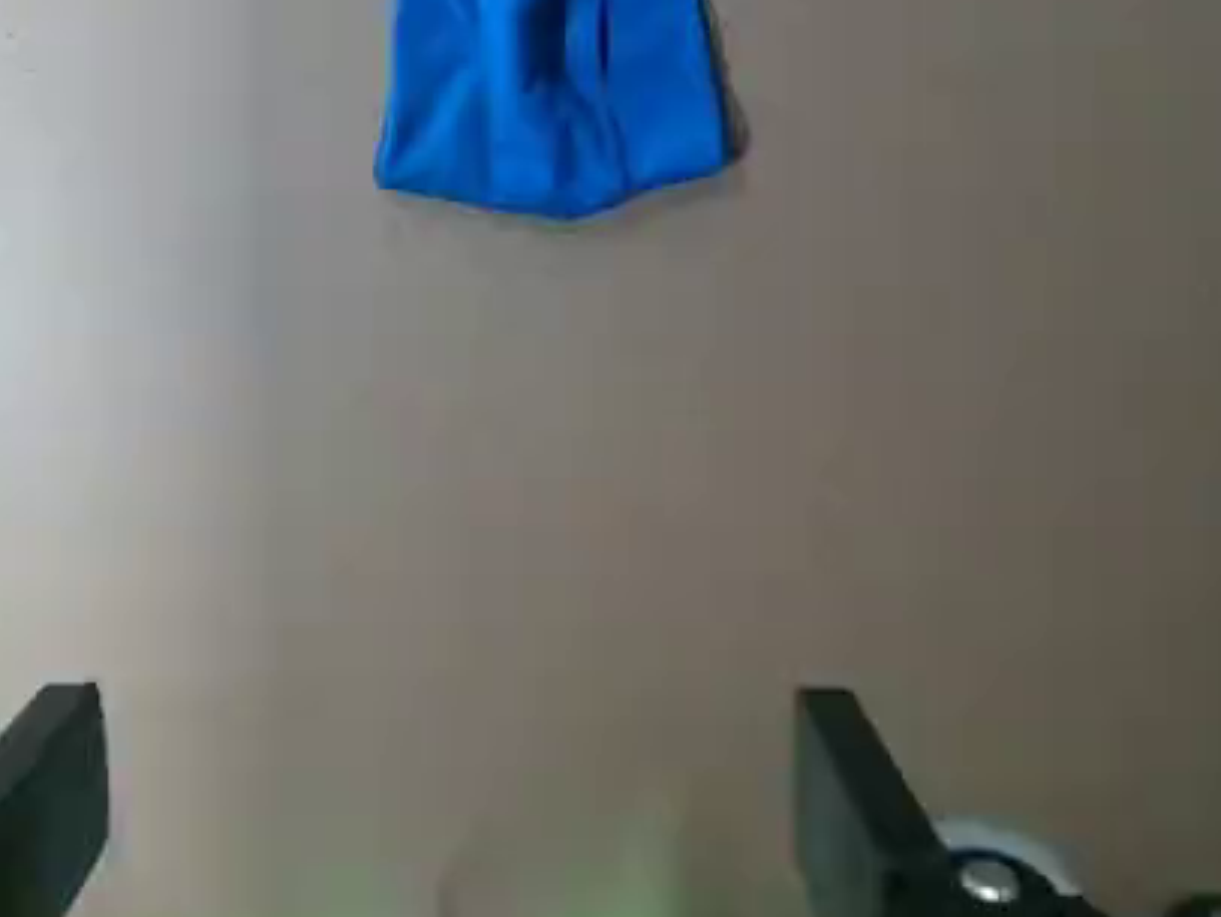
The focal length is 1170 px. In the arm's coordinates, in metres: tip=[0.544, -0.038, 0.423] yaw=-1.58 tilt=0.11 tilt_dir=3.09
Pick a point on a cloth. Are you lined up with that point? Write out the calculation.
Cloth: pixel (554, 73)
Where the gripper would land: (510, 211)
Gap right in the picture ≈ 0.020 m
Gap up in the picture ≈ 0.064 m
Picture right, in the arm's axes = (cos(yaw), sin(yaw)) = (cos(-1.58), sin(-1.58)) = (-0.009, -1.000)
Picture up, in the arm's axes = (-sin(yaw), cos(yaw)) = (1.000, -0.009)
Move = gap right · picture right + gap up · picture up = 0.020 · (-0.009, -1.000) + 0.064 · (1.000, -0.009) = (0.064, -0.021) m
Target = tip + move = (0.544, -0.038) + (0.064, -0.021) = (0.608, -0.059) m
Distance to move = √(0.064² + (-0.021)²) = 0.067 m
Lined up (within 0.02 m)? 0.067 ≥ 0.02, so no
